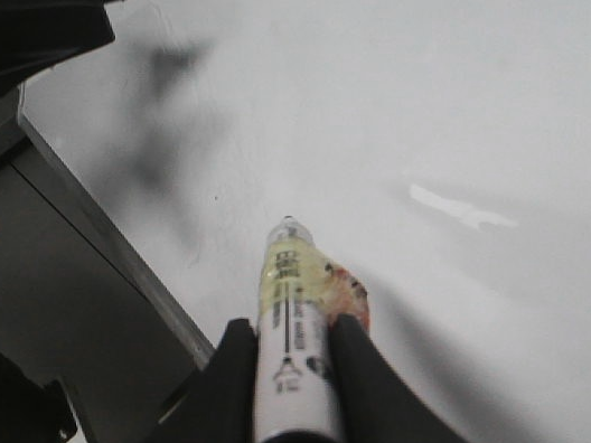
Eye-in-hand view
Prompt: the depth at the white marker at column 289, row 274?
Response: That's 5.0 in.

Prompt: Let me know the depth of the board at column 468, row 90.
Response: Depth: 8.2 in.

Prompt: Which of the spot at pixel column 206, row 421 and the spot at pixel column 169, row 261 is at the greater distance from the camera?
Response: The spot at pixel column 169, row 261 is deeper.

